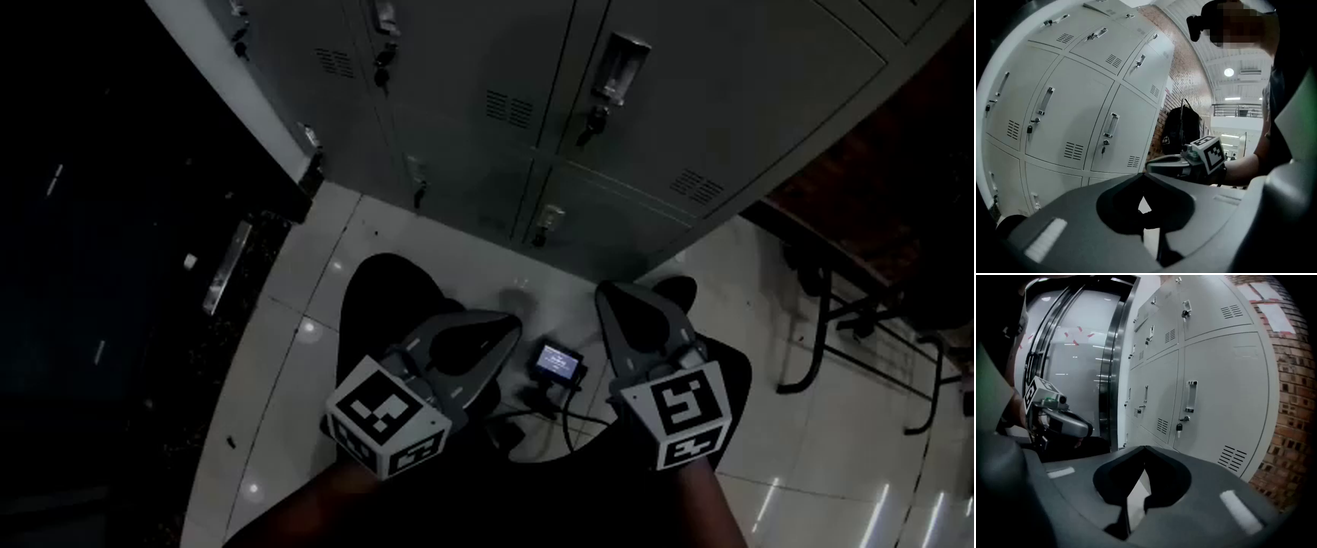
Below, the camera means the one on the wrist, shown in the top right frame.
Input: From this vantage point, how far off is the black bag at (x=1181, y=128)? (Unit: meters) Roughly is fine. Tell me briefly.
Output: Relative to the camera, the black bag at (x=1181, y=128) sits at a depth of 1.07m.
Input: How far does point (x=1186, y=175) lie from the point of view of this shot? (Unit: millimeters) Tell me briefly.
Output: In this image, the depth of point (x=1186, y=175) is roughly 161mm.
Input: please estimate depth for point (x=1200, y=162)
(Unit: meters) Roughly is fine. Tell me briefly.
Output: Looking through the camera, point (x=1200, y=162) is about 0.15m away.
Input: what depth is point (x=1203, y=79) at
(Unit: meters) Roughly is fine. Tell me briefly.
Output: Looking through the camera, point (x=1203, y=79) is about 2.84m away.
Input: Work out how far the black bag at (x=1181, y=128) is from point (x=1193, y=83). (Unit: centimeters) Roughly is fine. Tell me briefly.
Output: The vector from the black bag at (x=1181, y=128) to point (x=1193, y=83) has a length of 208cm.
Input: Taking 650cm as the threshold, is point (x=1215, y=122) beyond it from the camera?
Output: No.
